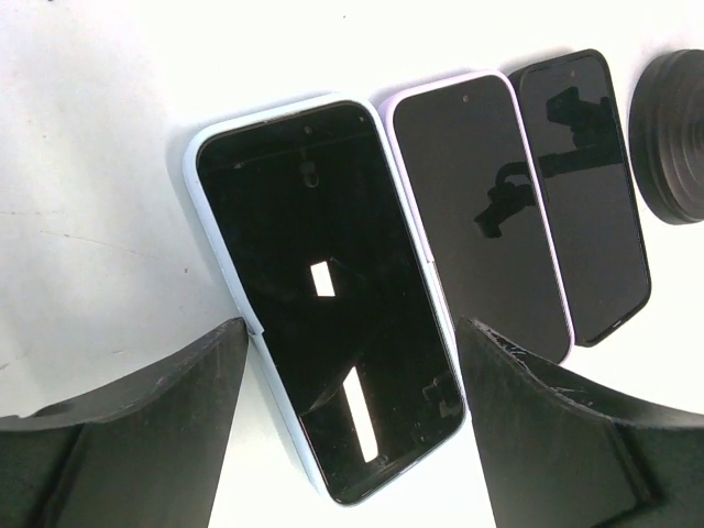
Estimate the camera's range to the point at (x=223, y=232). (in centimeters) 13.9 cm
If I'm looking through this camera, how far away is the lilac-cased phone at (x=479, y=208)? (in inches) 7.4 in
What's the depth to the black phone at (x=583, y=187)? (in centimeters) 22.3 cm
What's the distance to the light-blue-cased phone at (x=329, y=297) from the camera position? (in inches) 6.2 in
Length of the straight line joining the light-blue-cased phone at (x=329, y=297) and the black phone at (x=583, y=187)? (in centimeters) 15.4 cm
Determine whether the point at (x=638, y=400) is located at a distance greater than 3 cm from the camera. yep
